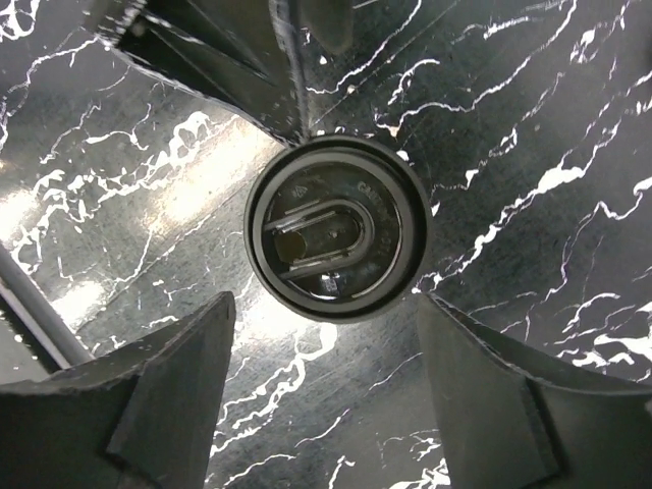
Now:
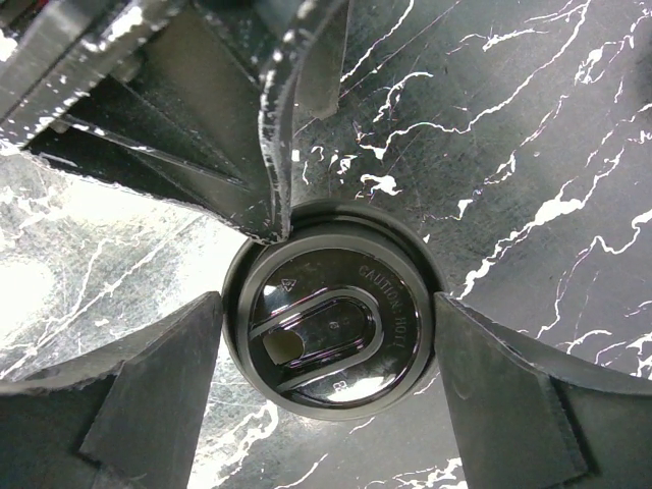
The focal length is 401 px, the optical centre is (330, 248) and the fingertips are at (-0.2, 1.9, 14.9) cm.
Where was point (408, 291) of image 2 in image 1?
[394, 208]
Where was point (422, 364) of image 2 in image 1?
[400, 273]
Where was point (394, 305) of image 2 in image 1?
[383, 218]
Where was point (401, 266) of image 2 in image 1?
[394, 188]
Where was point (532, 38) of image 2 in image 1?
[528, 25]
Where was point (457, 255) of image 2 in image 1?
[466, 221]
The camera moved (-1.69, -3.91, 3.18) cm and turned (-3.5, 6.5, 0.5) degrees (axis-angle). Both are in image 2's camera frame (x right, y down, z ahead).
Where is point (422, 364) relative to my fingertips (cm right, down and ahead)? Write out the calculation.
In image 1: (400, 273)
Lens distortion: small
With the camera's turn undone = (400, 273) rotated by (3.5, -6.5, -0.5) degrees = (354, 248)
Shift in y = 248 − 364 = -116 px
Pixels from centre = 248 − 248 = 0 px
Depth = (focal length × move down − pixels from centre × move ahead) / shift = (401 × (-3.91) − 0 × 3.18) / (-116) = (-1567.91 − 0) / (-116) = -1567.91 / (-116) = 13.5 cm
Right of the camera = (x − centre x) × depth / focal length = (422 − 330) × 13.5 / 401 = 3.1 cm
Down from the camera = (y − centre y) × depth / focal length = (364 − 248) × 13.5 / 401 = 3.9 cm
Offset = (right, down, depth) − fingertips = (3.1, 3.9, 13.5) − (-0.2, 1.9, 14.9) = (3.3, 2.0, -1.4) cm
Between the fingers? maybe
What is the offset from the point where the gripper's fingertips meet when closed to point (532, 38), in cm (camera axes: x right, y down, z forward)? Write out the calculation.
In image 1: (528, 25)
Lens distortion: small
With the camera's turn undone = (528, 25) rotated by (3.5, -6.5, -0.5) degrees = (478, 2)
Shift in x = 478 − 532 = -54 px
Pixels from centre = 478 − 330 = 148 px
Depth = (focal length × move right − pixels from centre × move ahead) / shift = (401 × (-1.69) − 148 × 3.18) / (-54) = (-677.69 − 470.64) / (-54) = -1148.33 / (-54) = 21.3 cm
Right of the camera ≈ 10.9 cm
Down from the camera ≈ -11.4 cm
Offset = (right, down, depth) − fingertips = (10.9, -11.4, 21.3) − (-0.2, 1.9, 14.9) = (11.1, -13.3, 6.4) cm
Between the fingers? no
